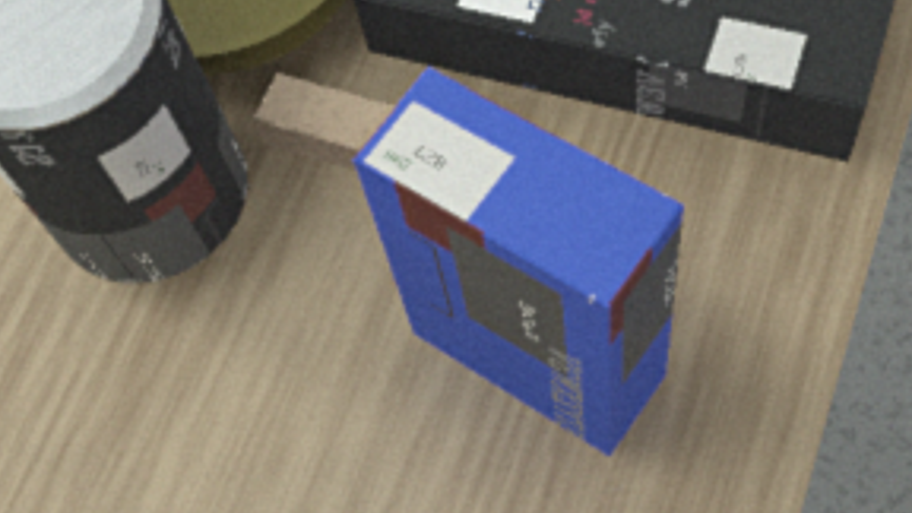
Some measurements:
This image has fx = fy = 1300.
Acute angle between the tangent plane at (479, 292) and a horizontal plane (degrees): 90
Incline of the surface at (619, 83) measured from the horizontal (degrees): 90
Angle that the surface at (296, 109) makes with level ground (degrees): 1
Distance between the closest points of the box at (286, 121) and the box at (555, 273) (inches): 1.6
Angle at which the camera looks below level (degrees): 62
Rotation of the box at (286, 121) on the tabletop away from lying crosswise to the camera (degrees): 22
